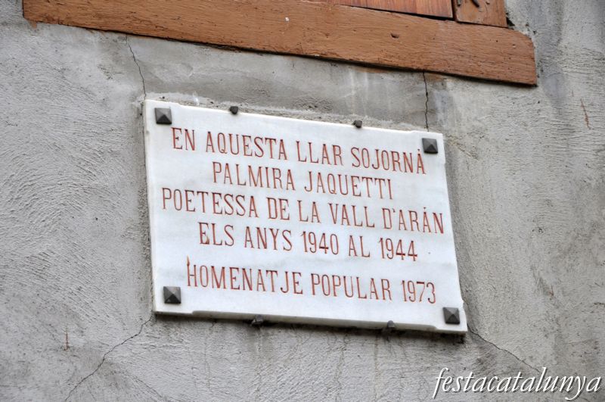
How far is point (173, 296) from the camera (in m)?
2.778
